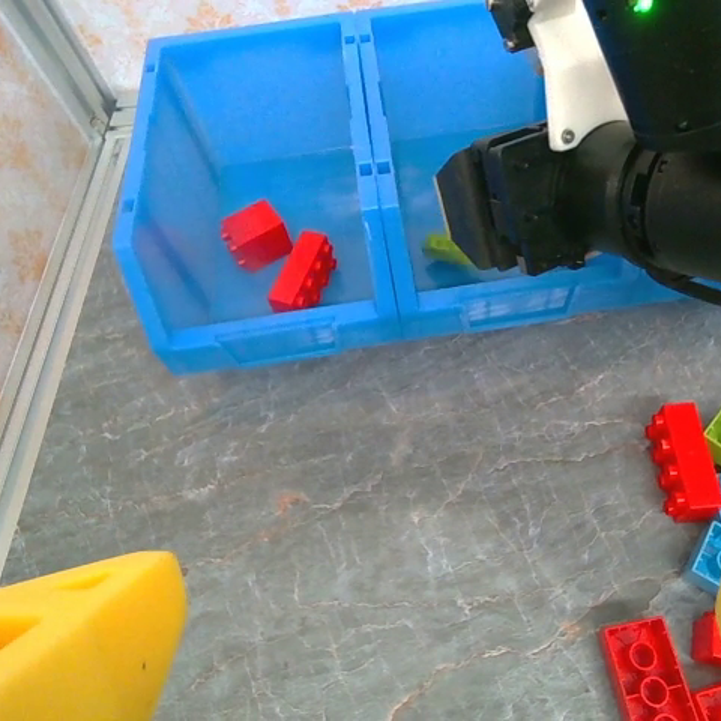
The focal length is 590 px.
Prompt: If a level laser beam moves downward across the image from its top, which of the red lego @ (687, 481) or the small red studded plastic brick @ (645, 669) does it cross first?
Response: the red lego

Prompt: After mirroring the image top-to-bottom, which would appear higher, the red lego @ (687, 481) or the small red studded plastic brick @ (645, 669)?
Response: the small red studded plastic brick

